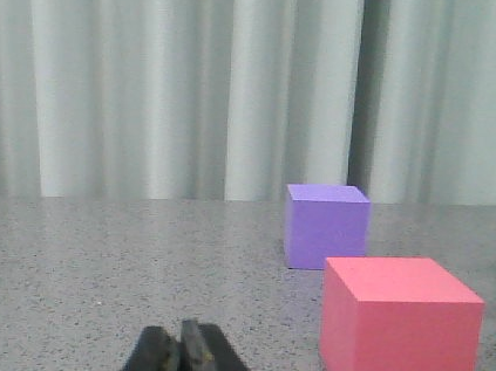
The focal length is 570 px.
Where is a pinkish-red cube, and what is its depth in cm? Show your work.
Pixel: (402, 320)
Edges: (321, 334), (478, 334)
Span in the image = 478 − 321 = 157 px
True span ≈ 8.1 cm
Depth = focal length × true span ÷ span in the image = 570 × 8.1 ÷ 157 = 29.4 cm
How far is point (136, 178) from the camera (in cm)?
72.9
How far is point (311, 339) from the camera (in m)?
0.363
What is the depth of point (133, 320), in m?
0.389
